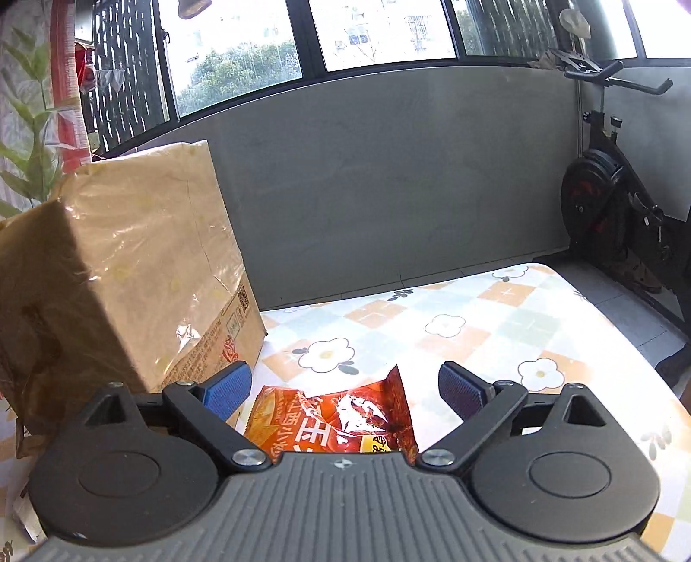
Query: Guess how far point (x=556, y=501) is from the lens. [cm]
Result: Depth: 3.8 centimetres.
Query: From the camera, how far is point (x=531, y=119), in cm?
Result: About 122.6 centimetres from the camera.
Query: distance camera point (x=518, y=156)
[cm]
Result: It's about 131.1 centimetres away.
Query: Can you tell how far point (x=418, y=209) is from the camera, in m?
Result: 1.435 metres.
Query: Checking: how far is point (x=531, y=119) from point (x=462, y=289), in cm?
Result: Roughly 140.5 centimetres in a straight line.
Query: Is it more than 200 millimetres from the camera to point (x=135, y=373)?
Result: No
